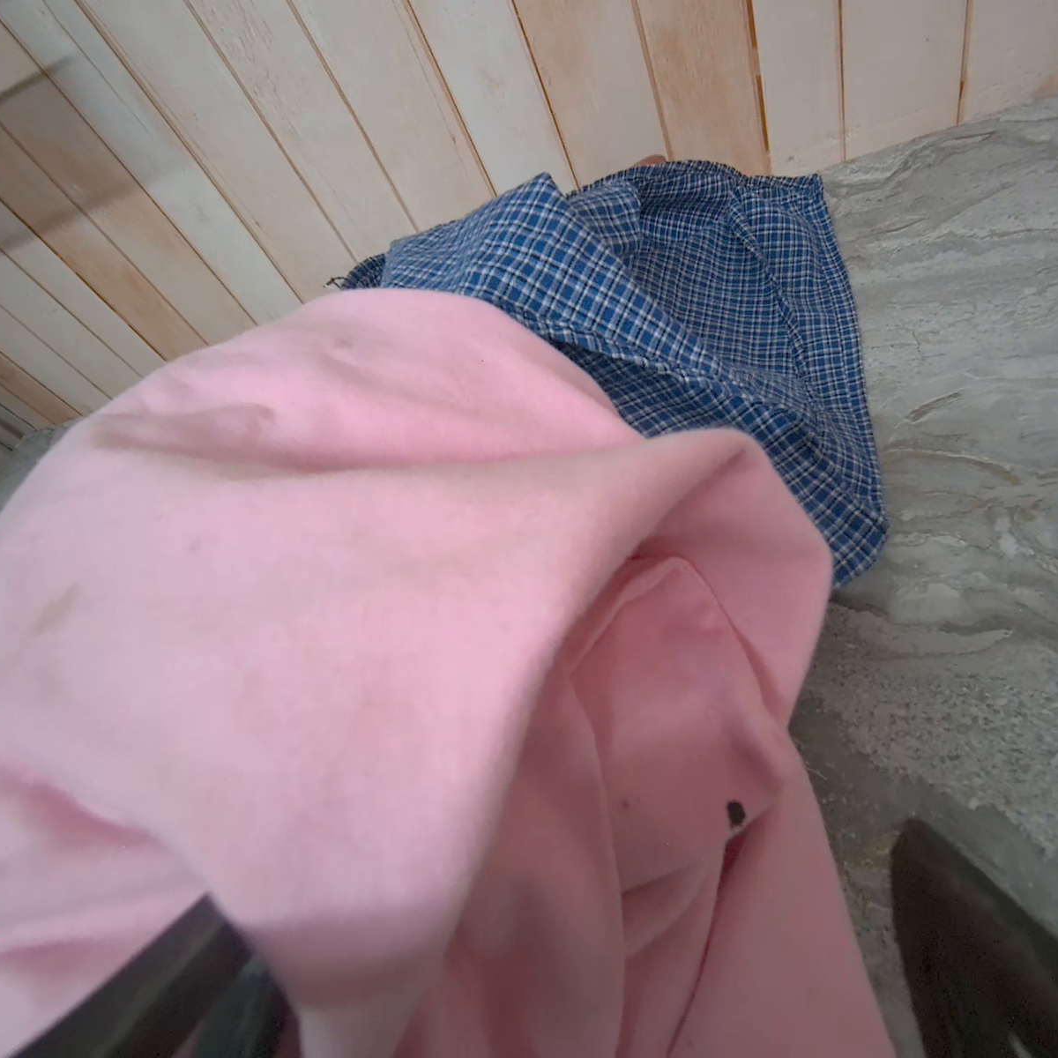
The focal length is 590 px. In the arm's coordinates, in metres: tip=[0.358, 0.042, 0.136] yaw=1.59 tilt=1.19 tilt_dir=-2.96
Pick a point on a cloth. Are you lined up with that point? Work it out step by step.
Cloth: pixel (678, 273)
Spot straight below the gripper: (739, 942)
Error right in the image ≈ 0.020 m (as if seen from straight overhead; perspective puts the point's pixel left of the landing spot)
Error up in the image ≈ 0.273 m
Image right, in the arm's axes = (cos(yaw), sin(yaw)) = (cos(1.59), sin(1.59)) = (-0.019, 1.000)
Image up, in the arm's axes = (-sin(yaw), cos(yaw)) = (-1.000, -0.019)
Move = error right × image right + error up × image up = 0.020 × (-0.019, 1.000) + 0.273 × (-1.000, -0.019) = (-0.273, 0.015) m
Goal = tip + move = (0.358, 0.042) + (-0.273, 0.015) = (0.085, 0.057) m
Length of the move = √((-0.273)² + 0.015²) = 0.273 m
Lined up (within 0.02 m)? 0.273 ≥ 0.02, so no
